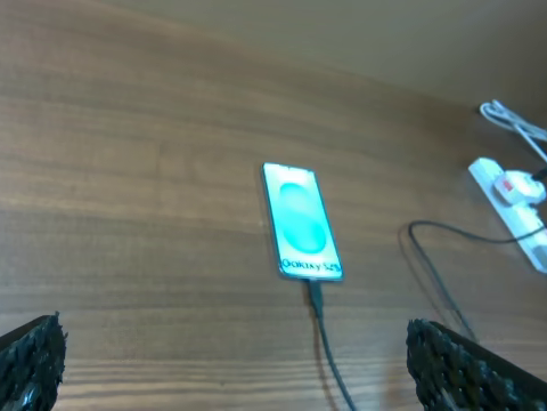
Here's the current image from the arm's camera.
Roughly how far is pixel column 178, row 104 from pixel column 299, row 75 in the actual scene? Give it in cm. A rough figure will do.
26 cm
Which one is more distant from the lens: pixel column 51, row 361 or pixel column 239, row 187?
pixel column 239, row 187
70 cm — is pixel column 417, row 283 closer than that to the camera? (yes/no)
yes
